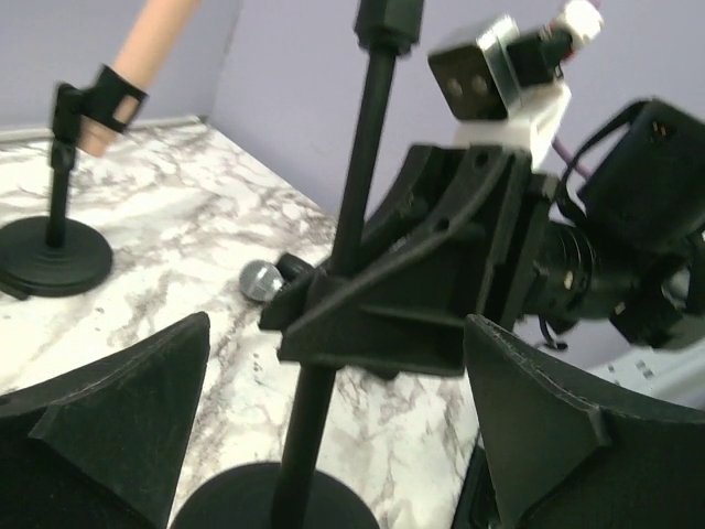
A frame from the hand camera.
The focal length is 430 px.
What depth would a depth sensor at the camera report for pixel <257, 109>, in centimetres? It's 85.1 centimetres away.
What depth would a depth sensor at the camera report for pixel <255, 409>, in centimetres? It's 44.0 centimetres away.
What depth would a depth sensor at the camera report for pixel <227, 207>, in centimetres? It's 67.9 centimetres away.
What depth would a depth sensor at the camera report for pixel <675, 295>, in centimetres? It's 24.4 centimetres away.
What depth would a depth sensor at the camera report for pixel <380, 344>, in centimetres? It's 18.3 centimetres away.
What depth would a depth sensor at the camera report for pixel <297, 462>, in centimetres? It's 19.4 centimetres away.
